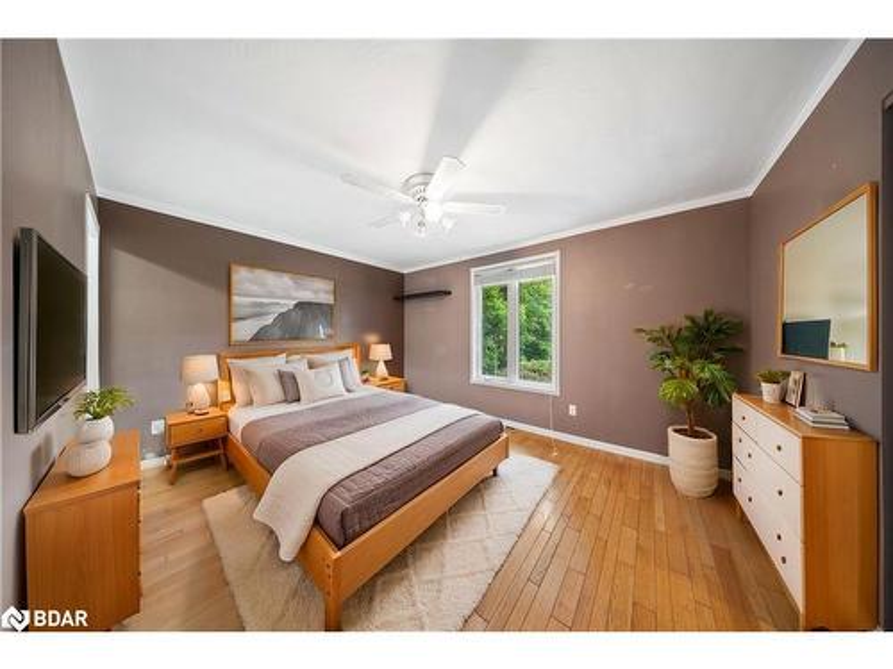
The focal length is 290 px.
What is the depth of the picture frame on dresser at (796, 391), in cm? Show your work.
Opposite edges: (797, 370), (793, 407)
Actual span ≈ 20.5 cm
Span in pixels = √((797 − 793)² + (407 − 370)²) = 37 px
Distance = focal length × actual span / span in pixels = 290 × 20.5 / 37 = 160.7 cm
